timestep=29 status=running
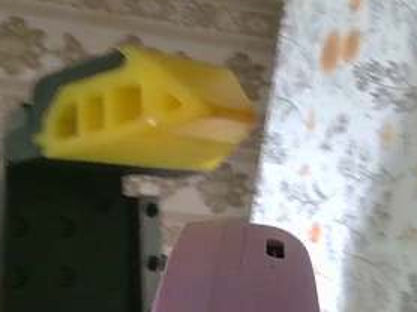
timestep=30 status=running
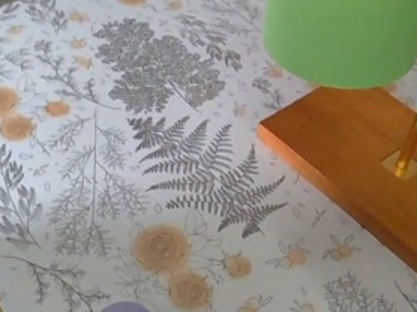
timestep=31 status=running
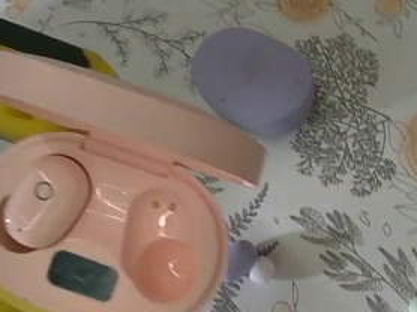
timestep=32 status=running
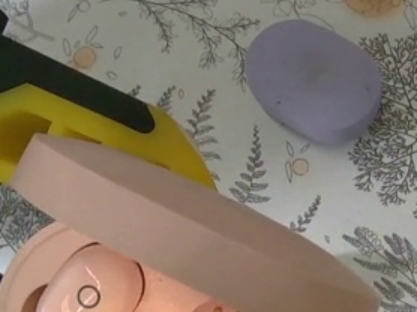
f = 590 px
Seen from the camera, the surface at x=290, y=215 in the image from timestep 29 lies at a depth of 0.582 m.
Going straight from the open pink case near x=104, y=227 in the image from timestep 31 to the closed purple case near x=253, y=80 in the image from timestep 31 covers 0.151 m.
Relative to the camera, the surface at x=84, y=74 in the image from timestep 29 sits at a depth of 0.165 m.
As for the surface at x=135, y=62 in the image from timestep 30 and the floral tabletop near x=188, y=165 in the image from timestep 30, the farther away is the surface at x=135, y=62 in the image from timestep 30.
